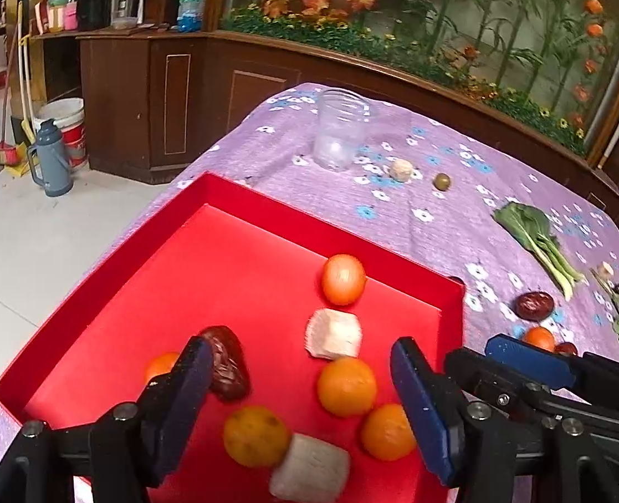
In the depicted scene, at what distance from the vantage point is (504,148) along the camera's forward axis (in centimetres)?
121.6

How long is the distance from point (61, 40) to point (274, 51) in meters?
1.239

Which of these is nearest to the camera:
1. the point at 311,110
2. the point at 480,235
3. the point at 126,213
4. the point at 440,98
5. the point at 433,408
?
the point at 433,408

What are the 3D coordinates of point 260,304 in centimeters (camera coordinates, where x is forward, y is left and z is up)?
(23.1, 3.4, -3.7)

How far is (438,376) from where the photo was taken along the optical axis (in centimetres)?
8.9

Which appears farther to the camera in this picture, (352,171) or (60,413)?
(352,171)

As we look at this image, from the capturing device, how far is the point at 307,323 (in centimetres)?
23.1

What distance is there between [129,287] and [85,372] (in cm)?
6.8

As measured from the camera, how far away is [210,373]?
11.2cm

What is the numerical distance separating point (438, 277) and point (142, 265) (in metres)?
0.225

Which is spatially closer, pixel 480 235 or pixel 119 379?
pixel 119 379

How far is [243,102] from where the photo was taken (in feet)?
4.341

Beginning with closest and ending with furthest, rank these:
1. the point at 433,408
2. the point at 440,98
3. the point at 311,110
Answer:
the point at 433,408, the point at 311,110, the point at 440,98

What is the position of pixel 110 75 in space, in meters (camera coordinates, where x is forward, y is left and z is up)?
(1.149, 0.861, 0.766)

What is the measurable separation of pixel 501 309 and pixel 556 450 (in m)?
0.274

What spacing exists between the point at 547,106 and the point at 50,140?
220.4 centimetres

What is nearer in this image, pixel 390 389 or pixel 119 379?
pixel 119 379

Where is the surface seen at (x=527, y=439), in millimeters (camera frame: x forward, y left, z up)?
(63, -55, -47)

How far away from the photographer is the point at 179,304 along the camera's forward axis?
0.695ft

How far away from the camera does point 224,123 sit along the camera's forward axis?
1.408 m

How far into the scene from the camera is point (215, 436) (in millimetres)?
159

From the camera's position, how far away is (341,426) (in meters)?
0.182

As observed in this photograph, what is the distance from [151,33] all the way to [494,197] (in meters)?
1.329
